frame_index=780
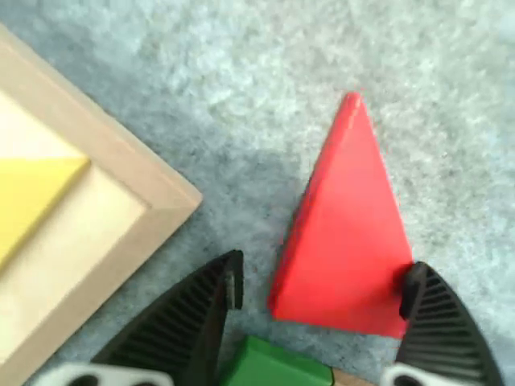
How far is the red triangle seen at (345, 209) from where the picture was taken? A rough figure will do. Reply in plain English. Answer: Estimated at 11 cm.
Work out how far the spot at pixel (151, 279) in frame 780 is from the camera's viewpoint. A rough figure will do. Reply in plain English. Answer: Looks like 13 cm.
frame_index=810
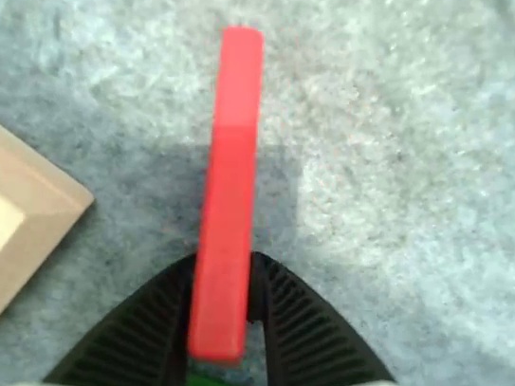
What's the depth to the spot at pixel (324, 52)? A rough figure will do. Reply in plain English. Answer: 12 cm.
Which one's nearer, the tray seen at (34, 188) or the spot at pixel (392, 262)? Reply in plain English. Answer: That would be the tray seen at (34, 188).
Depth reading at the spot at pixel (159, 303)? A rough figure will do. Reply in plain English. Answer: 10 cm.
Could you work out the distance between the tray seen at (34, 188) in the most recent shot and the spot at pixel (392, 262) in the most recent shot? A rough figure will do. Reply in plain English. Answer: 11 cm or so.
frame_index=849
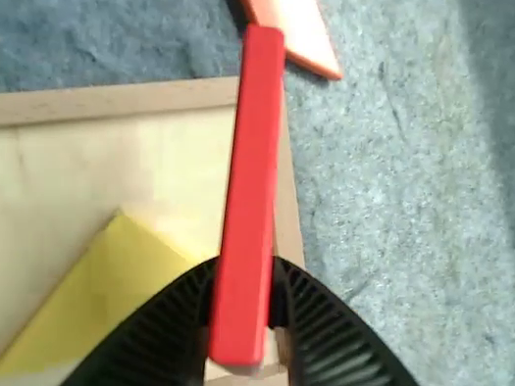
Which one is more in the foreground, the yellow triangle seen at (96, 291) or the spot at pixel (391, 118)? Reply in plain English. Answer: The yellow triangle seen at (96, 291), I think.
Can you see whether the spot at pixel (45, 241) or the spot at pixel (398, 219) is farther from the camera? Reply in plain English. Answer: The spot at pixel (398, 219) is further away.
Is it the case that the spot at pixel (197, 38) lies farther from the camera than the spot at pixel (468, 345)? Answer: no
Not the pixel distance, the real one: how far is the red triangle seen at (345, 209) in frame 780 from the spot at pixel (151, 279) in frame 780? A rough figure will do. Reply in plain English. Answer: About 7 cm.
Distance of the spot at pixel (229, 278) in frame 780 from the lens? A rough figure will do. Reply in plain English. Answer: Roughly 11 cm from the viewpoint.
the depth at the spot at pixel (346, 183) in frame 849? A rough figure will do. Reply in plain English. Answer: I'd estimate 18 cm.
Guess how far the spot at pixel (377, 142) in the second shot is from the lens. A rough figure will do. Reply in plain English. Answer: The spot at pixel (377, 142) in the second shot sits about 13 cm away.
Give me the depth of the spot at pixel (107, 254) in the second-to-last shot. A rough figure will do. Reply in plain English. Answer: 14 cm or so.
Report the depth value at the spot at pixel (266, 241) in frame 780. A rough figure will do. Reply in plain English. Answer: Somewhere near 12 cm.
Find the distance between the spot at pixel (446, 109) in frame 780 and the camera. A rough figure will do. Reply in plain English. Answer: Its depth is about 10 cm.
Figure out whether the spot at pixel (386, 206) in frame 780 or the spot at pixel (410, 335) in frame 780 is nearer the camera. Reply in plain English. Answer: The spot at pixel (410, 335) in frame 780 is the nearer one.
